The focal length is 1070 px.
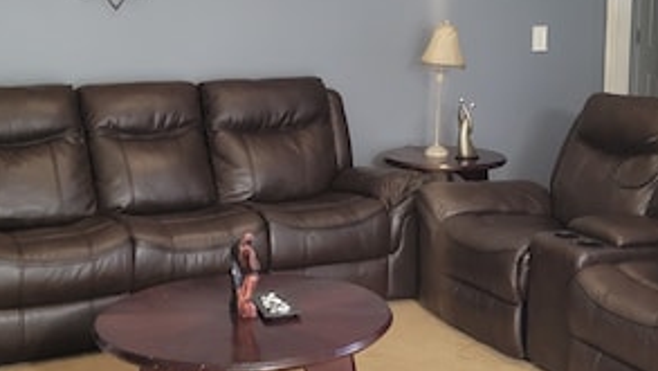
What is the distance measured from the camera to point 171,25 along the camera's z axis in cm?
489

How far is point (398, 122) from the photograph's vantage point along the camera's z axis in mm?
5454

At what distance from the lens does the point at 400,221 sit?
455 centimetres

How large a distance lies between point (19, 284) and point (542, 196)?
2154 millimetres

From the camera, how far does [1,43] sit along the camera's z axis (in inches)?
180

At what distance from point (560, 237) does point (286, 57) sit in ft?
6.02

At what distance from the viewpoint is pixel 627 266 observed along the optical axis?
11.7 feet

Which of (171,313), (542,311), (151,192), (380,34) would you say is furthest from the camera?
(380,34)

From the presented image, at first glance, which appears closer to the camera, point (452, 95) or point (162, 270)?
point (162, 270)

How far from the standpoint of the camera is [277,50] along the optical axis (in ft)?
16.8

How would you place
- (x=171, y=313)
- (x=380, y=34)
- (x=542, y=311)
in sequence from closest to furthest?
(x=171, y=313)
(x=542, y=311)
(x=380, y=34)

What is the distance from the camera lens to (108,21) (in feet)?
15.6

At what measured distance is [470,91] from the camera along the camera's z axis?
558 centimetres

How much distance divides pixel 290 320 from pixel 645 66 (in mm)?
3745

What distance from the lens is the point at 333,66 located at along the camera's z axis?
5.26 meters

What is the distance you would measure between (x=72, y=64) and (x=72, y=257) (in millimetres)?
1184

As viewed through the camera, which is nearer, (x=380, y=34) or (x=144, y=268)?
(x=144, y=268)

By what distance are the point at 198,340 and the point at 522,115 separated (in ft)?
10.8

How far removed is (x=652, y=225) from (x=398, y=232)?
1.10 m

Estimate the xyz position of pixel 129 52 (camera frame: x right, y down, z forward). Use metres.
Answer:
(-0.90, -0.60, 4.83)

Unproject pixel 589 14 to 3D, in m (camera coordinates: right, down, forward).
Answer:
(1.43, -0.94, 5.82)

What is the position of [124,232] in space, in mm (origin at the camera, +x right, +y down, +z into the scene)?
(-761, 175, 4026)
